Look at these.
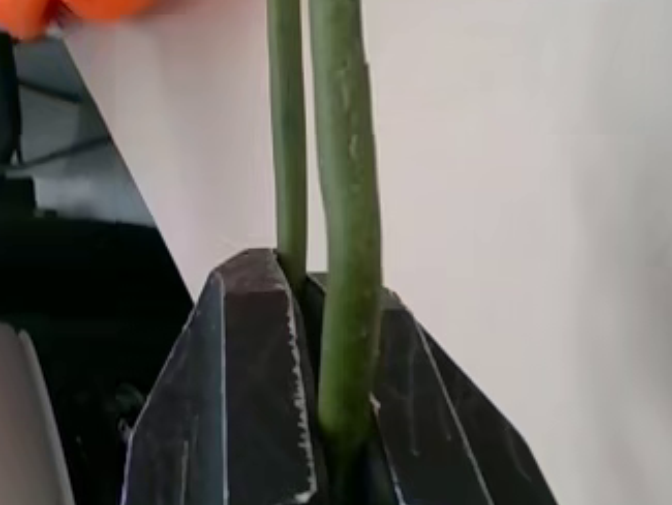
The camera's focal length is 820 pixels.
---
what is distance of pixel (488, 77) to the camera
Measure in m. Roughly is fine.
0.14 m
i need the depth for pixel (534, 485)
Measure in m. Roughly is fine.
0.06 m
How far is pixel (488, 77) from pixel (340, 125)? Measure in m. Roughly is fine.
0.09 m
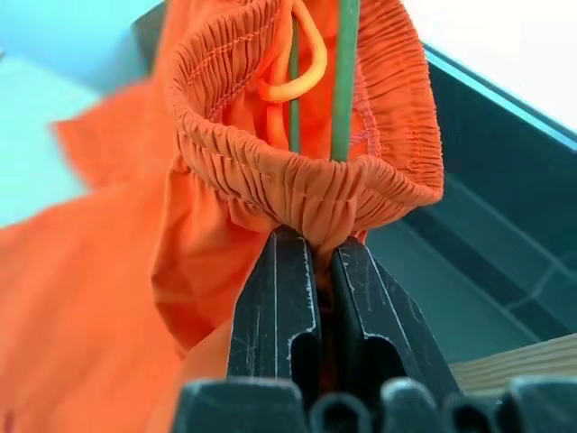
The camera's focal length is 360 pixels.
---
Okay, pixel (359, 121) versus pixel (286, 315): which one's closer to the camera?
Pixel (286, 315)
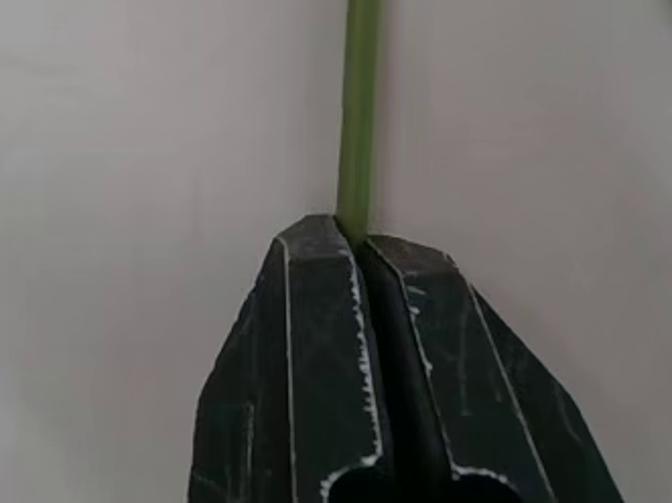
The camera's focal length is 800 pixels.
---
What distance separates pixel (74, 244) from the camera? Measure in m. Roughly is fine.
0.10 m
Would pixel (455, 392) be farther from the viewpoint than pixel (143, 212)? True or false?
False
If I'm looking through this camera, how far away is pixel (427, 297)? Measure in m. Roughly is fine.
0.07 m
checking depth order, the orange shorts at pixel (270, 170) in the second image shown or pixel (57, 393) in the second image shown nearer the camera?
The orange shorts at pixel (270, 170) in the second image shown
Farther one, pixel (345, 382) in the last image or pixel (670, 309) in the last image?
Pixel (670, 309) in the last image
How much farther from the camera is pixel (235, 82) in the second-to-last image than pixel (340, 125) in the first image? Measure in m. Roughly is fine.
0.05 m
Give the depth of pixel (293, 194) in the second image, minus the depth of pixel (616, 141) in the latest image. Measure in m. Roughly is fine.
-0.03 m
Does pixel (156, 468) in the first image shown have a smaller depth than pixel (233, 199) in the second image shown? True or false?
True
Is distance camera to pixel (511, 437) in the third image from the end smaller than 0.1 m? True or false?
True
